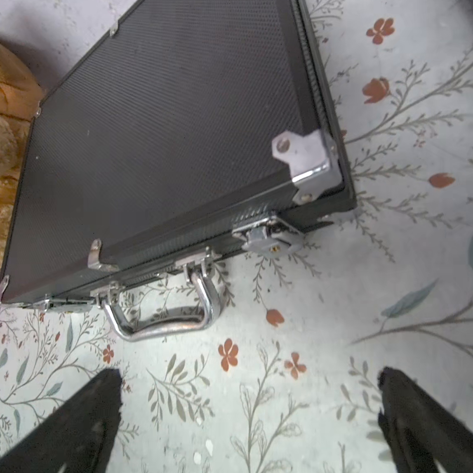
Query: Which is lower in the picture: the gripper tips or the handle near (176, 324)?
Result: the gripper tips
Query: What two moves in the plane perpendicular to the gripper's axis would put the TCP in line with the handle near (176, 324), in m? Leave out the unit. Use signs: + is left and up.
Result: +0.053, -0.054
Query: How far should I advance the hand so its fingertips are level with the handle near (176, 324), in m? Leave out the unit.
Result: 0.082
